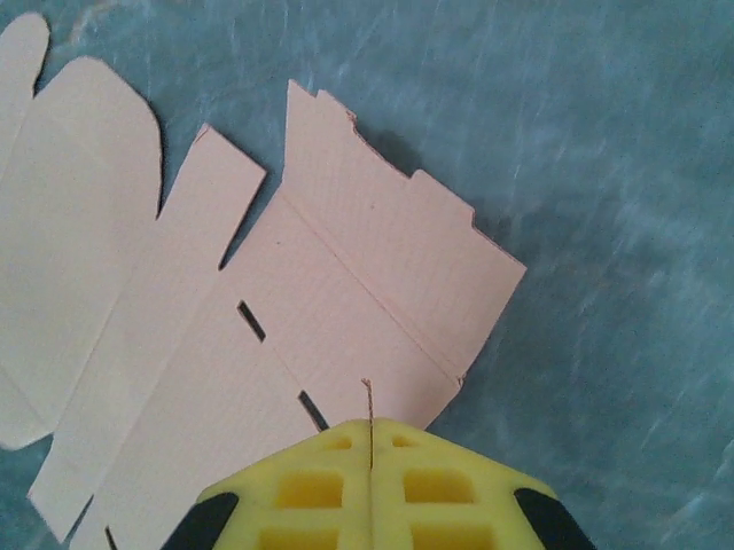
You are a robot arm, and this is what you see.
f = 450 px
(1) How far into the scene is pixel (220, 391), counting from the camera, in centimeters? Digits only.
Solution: 18.8
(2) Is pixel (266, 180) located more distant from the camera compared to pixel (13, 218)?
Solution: No
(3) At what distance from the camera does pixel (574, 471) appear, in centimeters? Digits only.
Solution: 13.7
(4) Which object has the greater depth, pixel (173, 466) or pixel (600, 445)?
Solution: pixel (173, 466)
